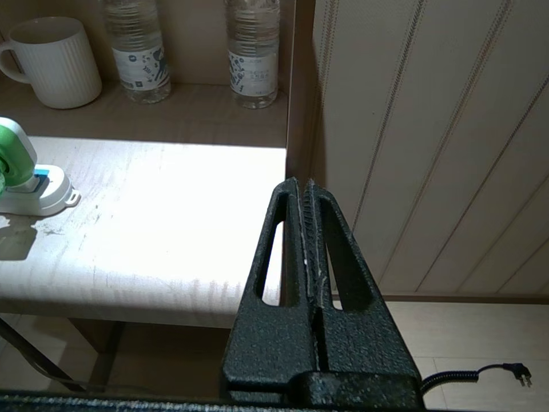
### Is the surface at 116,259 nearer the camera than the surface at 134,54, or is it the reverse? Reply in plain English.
I'd say the surface at 116,259.

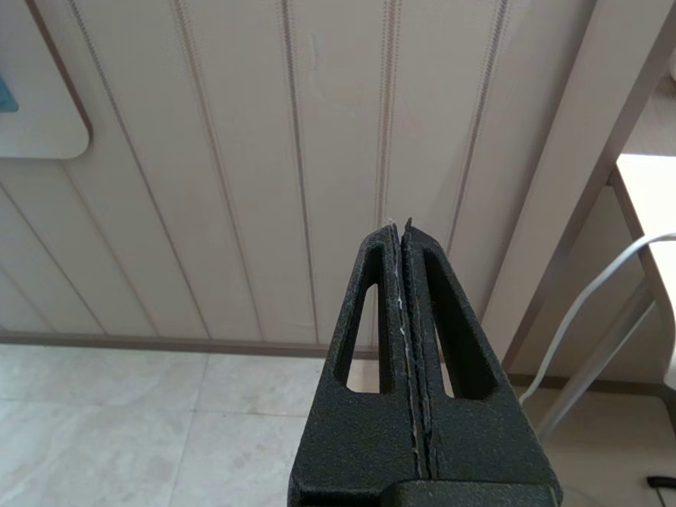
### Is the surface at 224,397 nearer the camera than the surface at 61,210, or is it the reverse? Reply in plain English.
I'd say the surface at 61,210.

